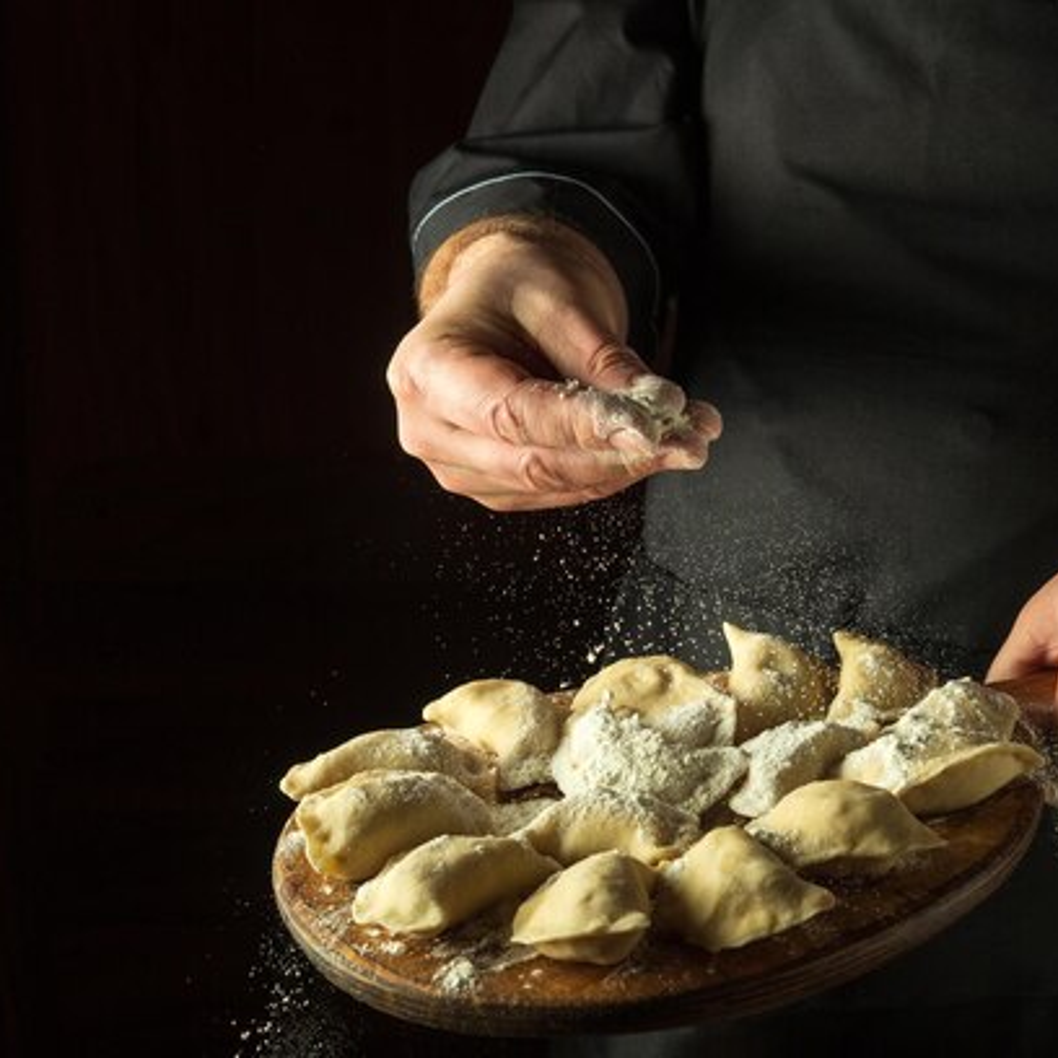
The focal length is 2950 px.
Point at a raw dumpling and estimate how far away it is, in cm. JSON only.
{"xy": [390, 761], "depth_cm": 113.1}
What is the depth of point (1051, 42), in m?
1.324
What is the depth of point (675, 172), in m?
1.421
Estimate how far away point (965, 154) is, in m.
1.338
